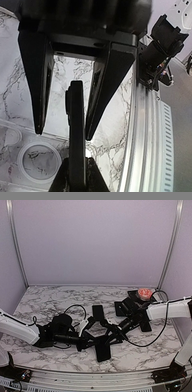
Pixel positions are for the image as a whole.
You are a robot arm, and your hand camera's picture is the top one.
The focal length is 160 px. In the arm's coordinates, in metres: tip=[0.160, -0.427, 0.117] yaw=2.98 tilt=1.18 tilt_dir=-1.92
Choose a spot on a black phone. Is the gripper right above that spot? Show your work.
Black phone: pixel (75, 125)
Going straight down, the gripper lands at: (42, 179)
Gap right in the image ≈ -0.014 m (as if seen from straight overhead; perspective puts the point's pixel right of the landing spot)
Gap up in the image ≈ 0.015 m
Image right, in the arm's axes = (cos(yaw), sin(yaw)) = (cos(2.98), sin(2.98)) = (-0.987, 0.161)
Image up, in the arm's axes = (-sin(yaw), cos(yaw)) = (-0.161, -0.987)
Move = gap right * image right + gap up * image up = -0.014 * (-0.987, 0.161) + 0.015 * (-0.161, -0.987) = (0.011, -0.017) m
New position = tip + move = (0.160, -0.427) + (0.011, -0.017) = (0.171, -0.444) m
Length of the move = sqrt(0.011^2 + (-0.017)^2) = 0.02025 m
Lined up (within 0.02 m)? 0.02025 >= 0.02, so no
